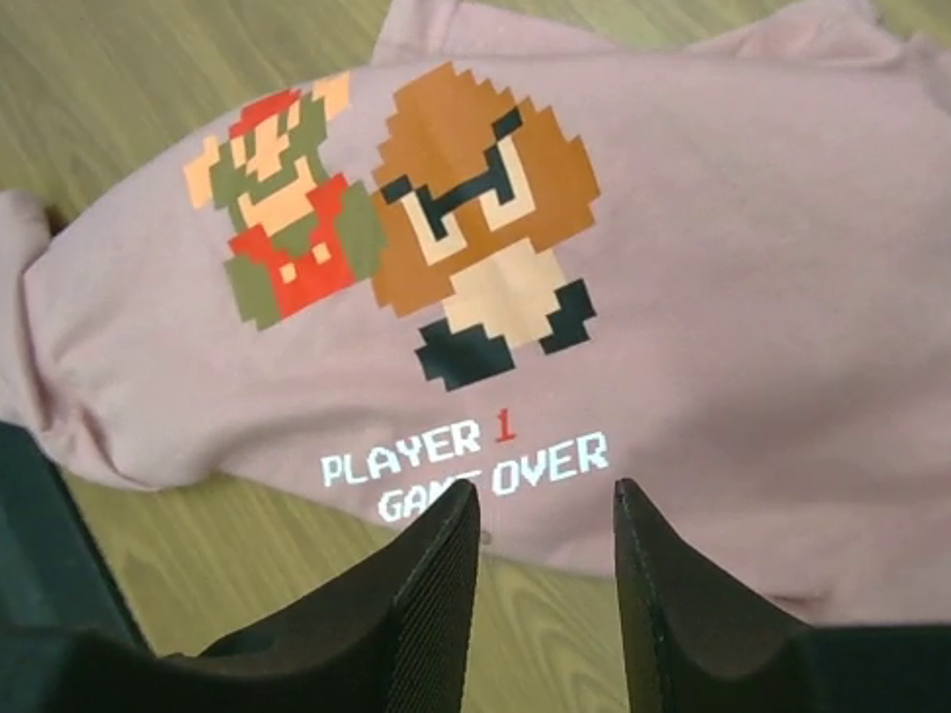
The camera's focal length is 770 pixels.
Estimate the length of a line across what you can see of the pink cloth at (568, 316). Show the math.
Actual span ≈ 21.5 cm
Edge pixels: (568, 28), (568, 569)
Span in the image = 569 - 28 = 541 px
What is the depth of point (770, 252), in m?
0.238
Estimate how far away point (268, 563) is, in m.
0.355
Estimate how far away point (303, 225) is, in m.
0.313
